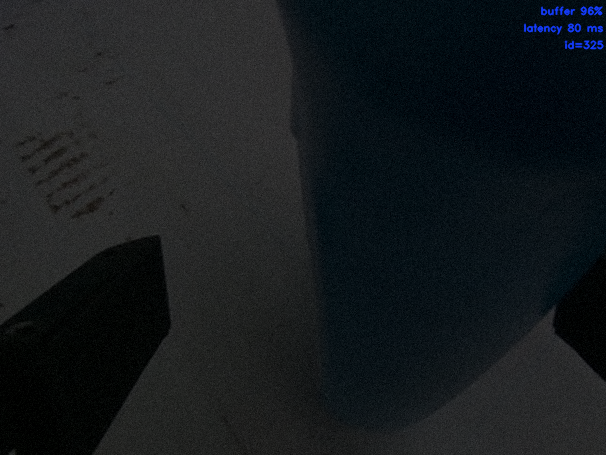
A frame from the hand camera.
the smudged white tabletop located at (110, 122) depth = 10 in
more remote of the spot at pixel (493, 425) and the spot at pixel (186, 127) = the spot at pixel (186, 127)
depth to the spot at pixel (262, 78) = 10 in
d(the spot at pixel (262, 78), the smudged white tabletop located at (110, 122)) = 4 in
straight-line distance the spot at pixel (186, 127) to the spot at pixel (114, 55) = 3 in
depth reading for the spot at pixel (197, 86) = 10 in
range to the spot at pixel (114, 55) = 11 in
